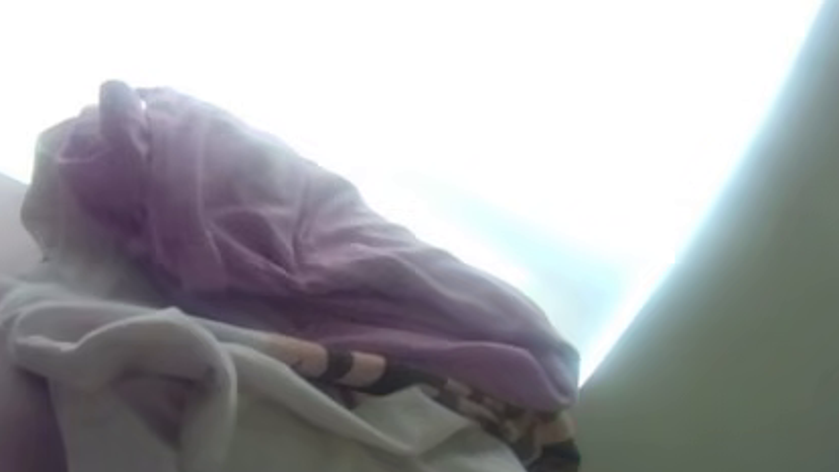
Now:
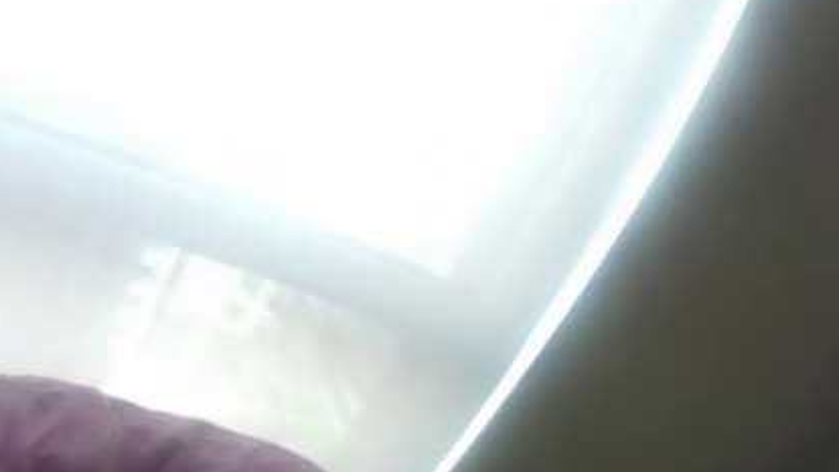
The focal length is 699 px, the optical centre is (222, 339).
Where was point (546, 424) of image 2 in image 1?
[649, 385]
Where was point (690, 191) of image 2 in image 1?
[788, 152]
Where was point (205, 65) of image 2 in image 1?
out of view
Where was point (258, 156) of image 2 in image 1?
[404, 34]
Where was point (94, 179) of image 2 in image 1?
[245, 28]
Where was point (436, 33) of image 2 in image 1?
out of view
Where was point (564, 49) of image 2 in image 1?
out of view
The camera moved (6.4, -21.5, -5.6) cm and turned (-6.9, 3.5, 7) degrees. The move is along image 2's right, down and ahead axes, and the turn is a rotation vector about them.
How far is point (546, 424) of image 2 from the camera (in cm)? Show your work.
In image 1: (649, 385)
Lens distortion: too large to triangulate
Depth ≈ 86.4 cm
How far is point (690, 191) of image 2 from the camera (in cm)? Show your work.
In image 1: (788, 152)
Lens distortion: too large to triangulate
Depth ≈ 69.9 cm
